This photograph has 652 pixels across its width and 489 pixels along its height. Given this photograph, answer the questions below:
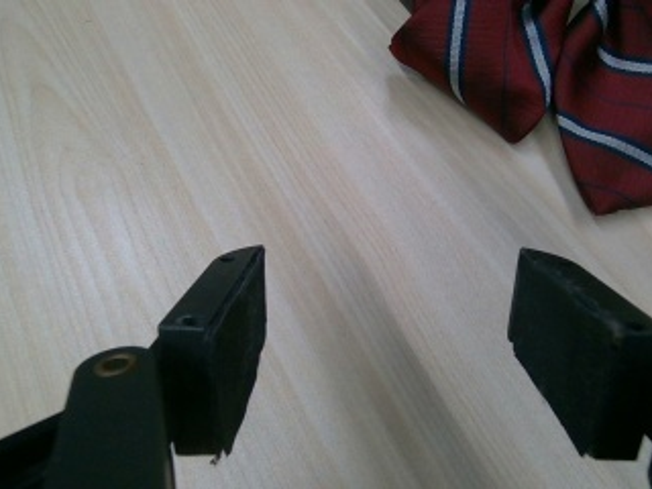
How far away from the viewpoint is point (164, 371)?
70mm

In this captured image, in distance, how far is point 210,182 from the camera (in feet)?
0.60

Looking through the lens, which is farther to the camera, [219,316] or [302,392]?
[302,392]

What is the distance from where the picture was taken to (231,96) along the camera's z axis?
7.58 inches

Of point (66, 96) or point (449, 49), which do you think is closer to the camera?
point (449, 49)

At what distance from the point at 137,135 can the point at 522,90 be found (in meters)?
0.16

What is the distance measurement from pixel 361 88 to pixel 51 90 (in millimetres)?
136

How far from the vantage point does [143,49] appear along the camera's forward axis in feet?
0.67

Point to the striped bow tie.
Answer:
[575,82]

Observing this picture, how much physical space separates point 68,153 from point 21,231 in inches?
1.43

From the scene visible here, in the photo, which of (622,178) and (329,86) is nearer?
(622,178)

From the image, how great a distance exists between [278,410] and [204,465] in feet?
0.10

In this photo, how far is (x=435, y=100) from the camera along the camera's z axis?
186 millimetres

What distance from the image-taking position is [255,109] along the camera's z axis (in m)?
0.19

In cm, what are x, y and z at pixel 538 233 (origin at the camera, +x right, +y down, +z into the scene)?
(8.2, -0.4, 16.7)

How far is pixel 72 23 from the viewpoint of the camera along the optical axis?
0.687 feet

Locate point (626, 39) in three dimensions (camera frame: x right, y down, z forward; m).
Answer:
(0.118, -0.080, 0.167)

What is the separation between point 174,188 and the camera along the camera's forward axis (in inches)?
7.17
